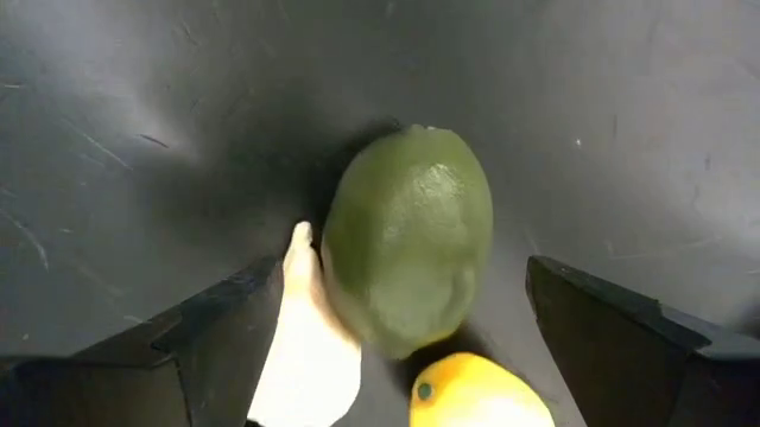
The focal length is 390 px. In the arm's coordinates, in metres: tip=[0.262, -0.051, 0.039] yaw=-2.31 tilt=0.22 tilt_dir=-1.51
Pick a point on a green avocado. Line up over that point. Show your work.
Green avocado: at (409, 256)
Going straight down, the gripper lands at: (405, 264)
Offset right in the image: about 0.001 m
Offset up in the image: about 0.002 m
Image right, in the arm's axes = (cos(yaw), sin(yaw)) = (cos(-2.31), sin(-2.31)) = (-0.674, -0.739)
Image up, in the arm's axes = (-sin(yaw), cos(yaw)) = (0.739, -0.674)
Move = offset right * image right + offset up * image up = 0.001 * (-0.674, -0.739) + 0.002 * (0.739, -0.674) = (0.001, -0.002) m
New position = tip + move = (0.262, -0.051) + (0.001, -0.002) = (0.263, -0.053) m
Distance to move = sqrt(0.001^2 + (-0.002)^2) = 0.002 m
Lined up to begin with (within 0.02 m)? 0.002 < 0.02, so yes
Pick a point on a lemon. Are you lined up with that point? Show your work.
Lemon: at (476, 397)
Going straight down, the gripper lands at: (405, 264)
Offset right in the image: about 0.033 m
Offset up in the image: about -0.062 m
Image right, in the arm's axes = (cos(yaw), sin(yaw)) = (cos(-2.31), sin(-2.31)) = (-0.674, -0.739)
Image up, in the arm's axes = (-sin(yaw), cos(yaw)) = (0.739, -0.674)
Move = offset right * image right + offset up * image up = 0.033 * (-0.674, -0.739) + (-0.062) * (0.739, -0.674) = (-0.068, 0.017) m
New position = tip + move = (0.262, -0.051) + (-0.068, 0.017) = (0.194, -0.034) m
Distance to move = sqrt((-0.068)^2 + 0.017^2) = 0.070 m
Lined up (within 0.02 m)? 0.070 >= 0.02, so no
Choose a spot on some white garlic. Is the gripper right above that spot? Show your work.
White garlic: at (311, 355)
Going straight down, the gripper lands at: (405, 264)
Offset right in the image: about -0.031 m
Offset up in the image: about -0.040 m
Image right, in the arm's axes = (cos(yaw), sin(yaw)) = (cos(-2.31), sin(-2.31)) = (-0.674, -0.739)
Image up, in the arm's axes = (-sin(yaw), cos(yaw)) = (0.739, -0.674)
Move = offset right * image right + offset up * image up = -0.031 * (-0.674, -0.739) + (-0.040) * (0.739, -0.674) = (-0.009, 0.050) m
New position = tip + move = (0.262, -0.051) + (-0.009, 0.050) = (0.253, -0.001) m
Distance to move = sqrt((-0.009)^2 + 0.050^2) = 0.051 m
Lined up (within 0.02 m)? 0.051 >= 0.02, so no
